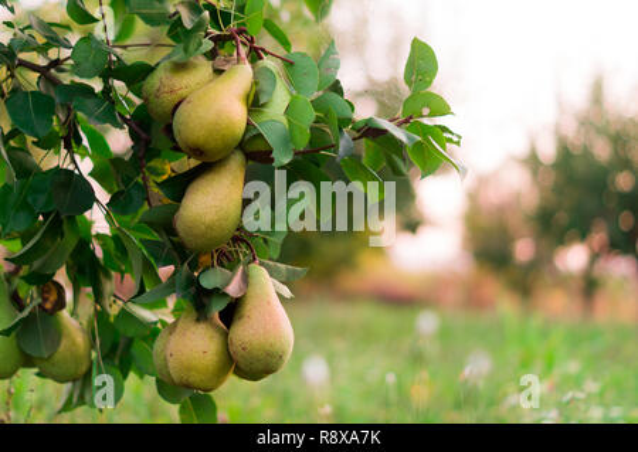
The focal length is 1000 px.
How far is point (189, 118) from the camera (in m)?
0.845
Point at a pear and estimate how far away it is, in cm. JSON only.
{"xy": [260, 329], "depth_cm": 86.6}
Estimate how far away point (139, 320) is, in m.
1.090
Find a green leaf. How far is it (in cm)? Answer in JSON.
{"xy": [132, 255], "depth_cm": 98.9}
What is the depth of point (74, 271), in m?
1.129
